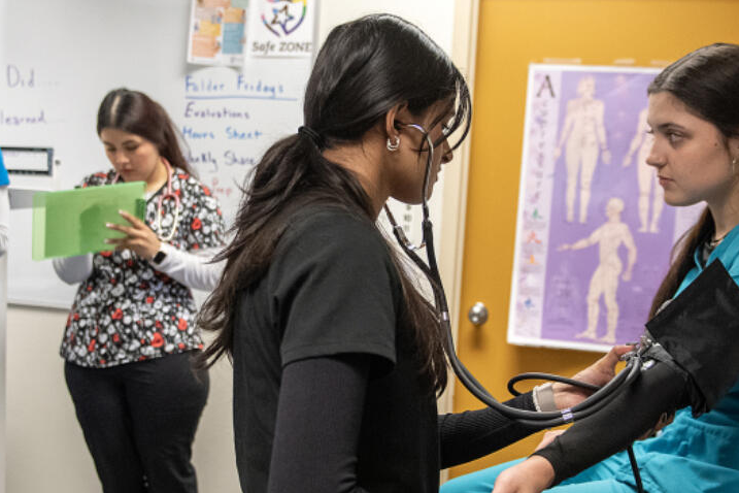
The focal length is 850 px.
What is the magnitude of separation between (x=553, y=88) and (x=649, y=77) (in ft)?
0.87

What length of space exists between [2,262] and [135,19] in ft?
2.98

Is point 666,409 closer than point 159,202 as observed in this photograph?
Yes

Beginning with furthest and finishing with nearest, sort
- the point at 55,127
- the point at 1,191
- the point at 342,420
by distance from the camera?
1. the point at 55,127
2. the point at 1,191
3. the point at 342,420

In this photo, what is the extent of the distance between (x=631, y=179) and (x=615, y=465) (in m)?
1.19

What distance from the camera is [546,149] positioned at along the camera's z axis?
8.11 feet

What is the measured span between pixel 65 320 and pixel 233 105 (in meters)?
0.92

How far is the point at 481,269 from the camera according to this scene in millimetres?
2555

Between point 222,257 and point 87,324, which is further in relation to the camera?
point 87,324

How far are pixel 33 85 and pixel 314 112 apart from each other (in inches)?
83.8

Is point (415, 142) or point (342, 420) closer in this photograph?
point (342, 420)

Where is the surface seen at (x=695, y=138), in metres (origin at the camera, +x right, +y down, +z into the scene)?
(0.50, -0.16, 1.31)

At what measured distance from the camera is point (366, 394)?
0.86 meters

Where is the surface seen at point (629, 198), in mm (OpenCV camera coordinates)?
(737, -135, 2420)

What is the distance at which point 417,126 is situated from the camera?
962 millimetres

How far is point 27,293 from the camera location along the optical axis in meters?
2.84

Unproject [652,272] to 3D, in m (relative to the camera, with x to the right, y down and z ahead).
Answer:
(0.81, 0.08, 2.42)

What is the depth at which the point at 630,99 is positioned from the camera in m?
2.41

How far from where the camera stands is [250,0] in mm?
2602

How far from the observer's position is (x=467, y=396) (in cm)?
257

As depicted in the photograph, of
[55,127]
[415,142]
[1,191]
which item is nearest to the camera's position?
[415,142]

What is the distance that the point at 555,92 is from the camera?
8.08ft

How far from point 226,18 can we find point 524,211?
1.08m
